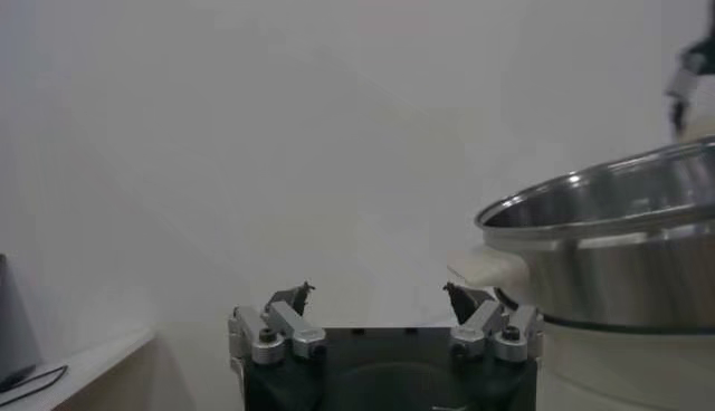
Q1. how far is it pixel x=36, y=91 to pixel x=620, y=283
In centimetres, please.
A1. 87.7 centimetres.

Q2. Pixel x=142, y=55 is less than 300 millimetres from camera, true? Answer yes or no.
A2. No.

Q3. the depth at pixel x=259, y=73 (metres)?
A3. 0.651 metres.

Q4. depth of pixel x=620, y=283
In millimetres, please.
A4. 224 millimetres.

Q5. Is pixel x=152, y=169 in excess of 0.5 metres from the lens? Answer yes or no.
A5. Yes.

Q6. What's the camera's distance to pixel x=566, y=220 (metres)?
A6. 0.427 metres.

